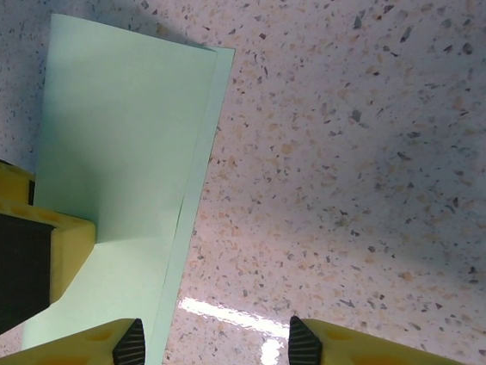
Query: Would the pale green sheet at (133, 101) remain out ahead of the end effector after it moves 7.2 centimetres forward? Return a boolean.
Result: true
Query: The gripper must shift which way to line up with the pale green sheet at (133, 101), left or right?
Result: left
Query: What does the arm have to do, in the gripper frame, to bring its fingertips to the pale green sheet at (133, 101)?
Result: left by 4.1 centimetres, then up by 4.7 centimetres, then forward by 10.5 centimetres
